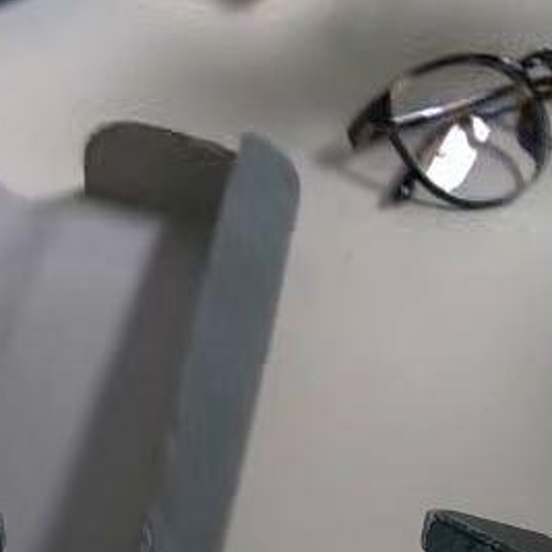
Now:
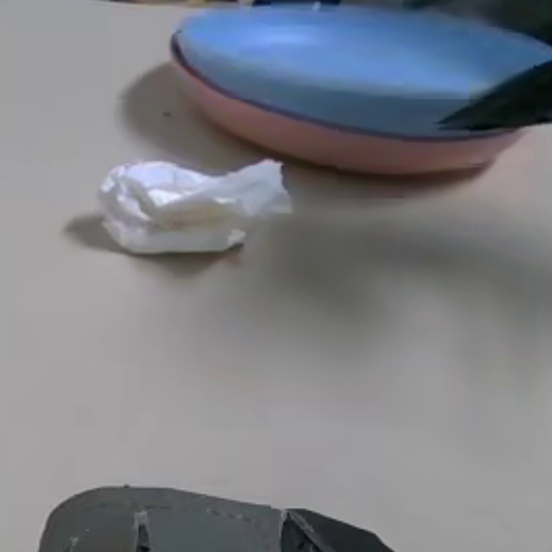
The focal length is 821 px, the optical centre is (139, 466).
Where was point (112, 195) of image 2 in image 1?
out of view
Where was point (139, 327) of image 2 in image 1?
[197, 45]
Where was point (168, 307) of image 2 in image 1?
[226, 30]
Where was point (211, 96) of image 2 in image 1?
out of view
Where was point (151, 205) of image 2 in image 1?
out of view
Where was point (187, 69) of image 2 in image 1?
out of view
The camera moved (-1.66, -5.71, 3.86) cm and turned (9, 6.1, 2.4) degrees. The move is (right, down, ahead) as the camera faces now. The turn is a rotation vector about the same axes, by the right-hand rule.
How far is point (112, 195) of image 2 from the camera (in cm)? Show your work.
Same point in image 1: out of view, so can't triangulate
Estimated depth ≈ 30.2 cm
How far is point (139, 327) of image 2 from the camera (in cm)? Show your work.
Same point in image 1: (197, 45)
Lens distortion: too large to triangulate
Estimated depth ≈ 27.1 cm
